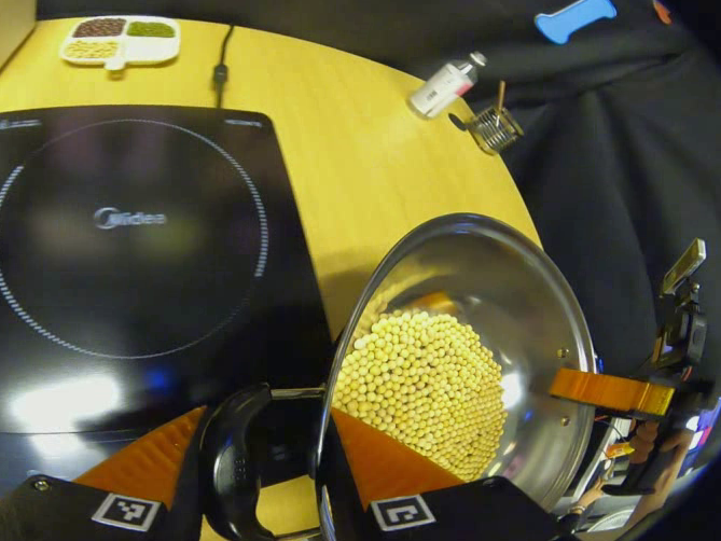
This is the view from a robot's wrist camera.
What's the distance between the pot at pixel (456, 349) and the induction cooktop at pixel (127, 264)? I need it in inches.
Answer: 9.6 in
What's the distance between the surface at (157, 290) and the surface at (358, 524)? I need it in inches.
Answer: 7.7 in
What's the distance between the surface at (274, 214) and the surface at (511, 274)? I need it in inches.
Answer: 7.7 in
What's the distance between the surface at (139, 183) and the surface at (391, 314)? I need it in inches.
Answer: 8.3 in
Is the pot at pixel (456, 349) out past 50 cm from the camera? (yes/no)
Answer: no
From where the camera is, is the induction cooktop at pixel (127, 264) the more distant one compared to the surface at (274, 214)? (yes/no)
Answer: no
